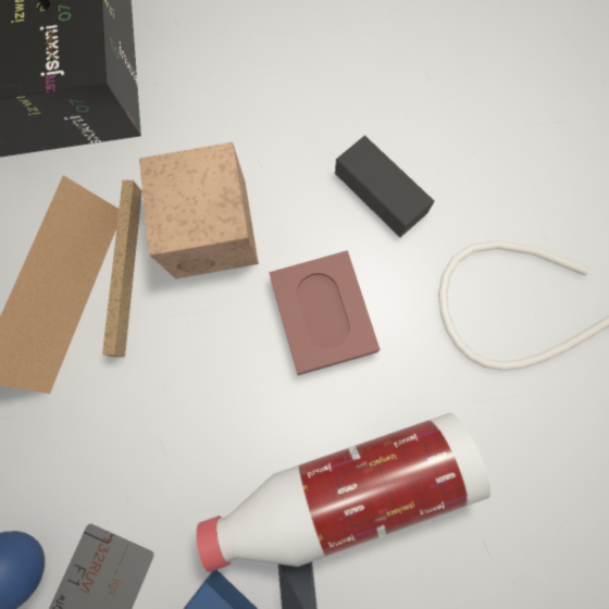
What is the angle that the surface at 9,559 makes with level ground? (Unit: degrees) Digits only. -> 51
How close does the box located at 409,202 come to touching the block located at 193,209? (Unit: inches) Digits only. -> 3.0
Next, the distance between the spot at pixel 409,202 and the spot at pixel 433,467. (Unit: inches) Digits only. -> 7.5
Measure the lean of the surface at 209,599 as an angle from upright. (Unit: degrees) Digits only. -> 90
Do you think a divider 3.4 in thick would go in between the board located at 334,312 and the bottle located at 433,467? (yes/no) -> No
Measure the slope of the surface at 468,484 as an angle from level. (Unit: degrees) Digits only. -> 24
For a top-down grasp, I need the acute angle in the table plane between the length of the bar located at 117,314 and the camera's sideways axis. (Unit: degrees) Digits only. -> 89
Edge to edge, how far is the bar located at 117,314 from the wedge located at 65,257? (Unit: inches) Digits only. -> 0.2
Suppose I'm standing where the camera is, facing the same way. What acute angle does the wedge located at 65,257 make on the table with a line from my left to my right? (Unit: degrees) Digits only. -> 74
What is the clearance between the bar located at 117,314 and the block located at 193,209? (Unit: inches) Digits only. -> 0.8
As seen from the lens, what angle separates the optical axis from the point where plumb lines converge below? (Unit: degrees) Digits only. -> 13
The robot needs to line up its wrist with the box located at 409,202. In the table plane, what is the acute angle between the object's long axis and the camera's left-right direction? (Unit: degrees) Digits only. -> 48
